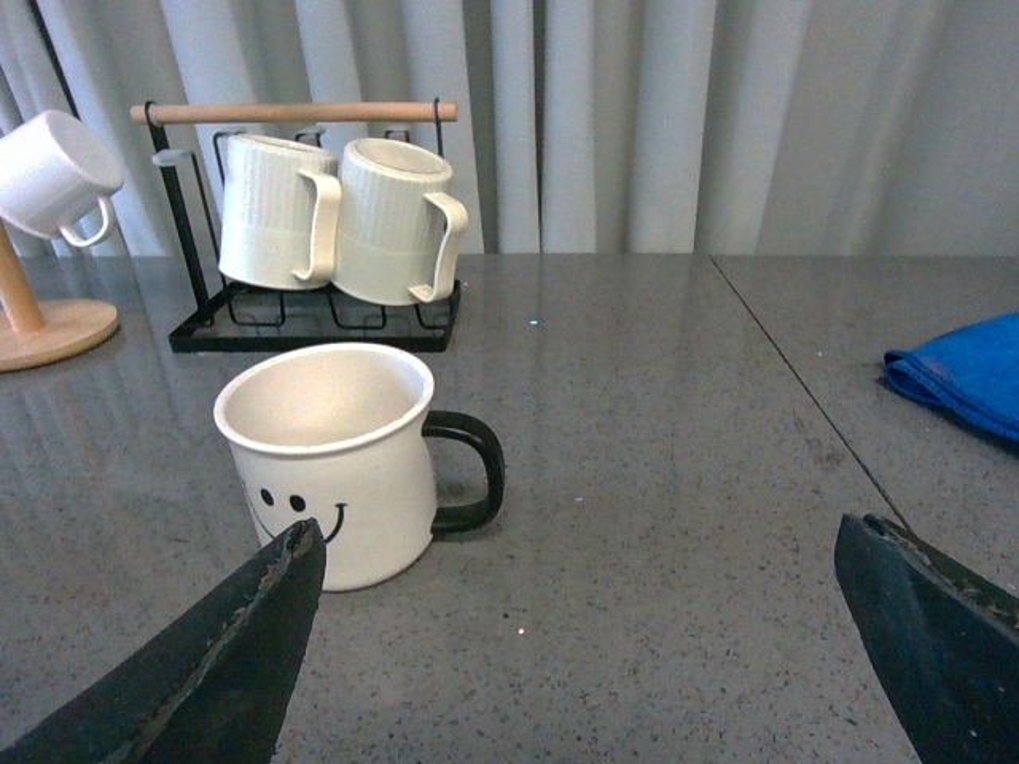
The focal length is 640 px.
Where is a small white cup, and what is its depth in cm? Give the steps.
Location: (281, 194)
Endpoints: (275, 288), (285, 141)
Apparent size = √((285 − 275)² + (288 − 141)²) = 147 px
Real size ≈ 10.3 cm
Depth = focal length × real size ÷ apparent size = 640 × 10.3 ÷ 147 = 44.8 cm
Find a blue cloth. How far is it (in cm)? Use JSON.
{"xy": [964, 373], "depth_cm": 41.4}
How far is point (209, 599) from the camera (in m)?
0.079
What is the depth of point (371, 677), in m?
0.256
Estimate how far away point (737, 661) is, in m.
0.261
